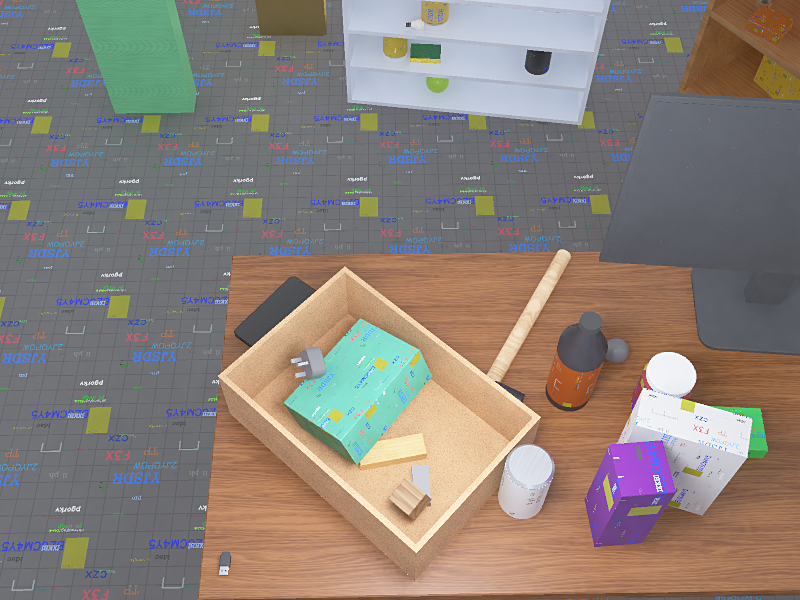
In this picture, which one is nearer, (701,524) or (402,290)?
(701,524)

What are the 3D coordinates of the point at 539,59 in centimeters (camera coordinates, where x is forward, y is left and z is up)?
(273.6, -41.1, 70.8)

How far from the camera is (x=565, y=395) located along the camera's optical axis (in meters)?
1.392

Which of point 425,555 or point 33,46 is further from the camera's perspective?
point 33,46

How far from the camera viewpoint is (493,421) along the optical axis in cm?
139.4

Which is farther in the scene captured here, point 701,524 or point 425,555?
point 701,524

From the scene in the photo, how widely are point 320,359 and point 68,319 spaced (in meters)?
1.386

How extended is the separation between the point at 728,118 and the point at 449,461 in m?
0.616

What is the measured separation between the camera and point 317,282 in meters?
1.561

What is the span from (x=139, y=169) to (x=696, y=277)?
1804 mm

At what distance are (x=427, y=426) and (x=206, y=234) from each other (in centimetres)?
142.3

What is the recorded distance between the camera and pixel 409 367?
134.0 cm

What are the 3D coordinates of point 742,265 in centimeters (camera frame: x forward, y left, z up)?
(143.1, -52.7, 5.3)

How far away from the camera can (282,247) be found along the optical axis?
2.625 meters

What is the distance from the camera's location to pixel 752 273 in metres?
1.563

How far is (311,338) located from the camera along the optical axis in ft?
4.829

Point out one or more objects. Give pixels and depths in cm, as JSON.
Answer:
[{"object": "box", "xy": [629, 493], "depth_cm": 115.5}, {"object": "charger", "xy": [310, 364], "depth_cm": 133.2}]

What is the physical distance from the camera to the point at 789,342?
4.885ft
